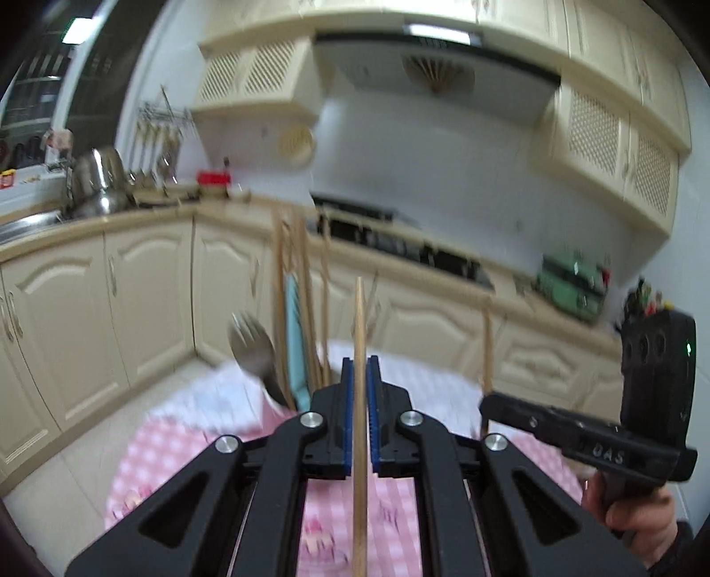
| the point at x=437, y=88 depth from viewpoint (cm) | 86.1 |
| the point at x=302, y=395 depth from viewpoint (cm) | 22.4 |
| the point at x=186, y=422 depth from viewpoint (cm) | 23.7 |
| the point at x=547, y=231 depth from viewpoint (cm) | 106.6 |
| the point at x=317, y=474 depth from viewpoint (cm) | 6.7 |
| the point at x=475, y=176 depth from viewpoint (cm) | 111.0 |
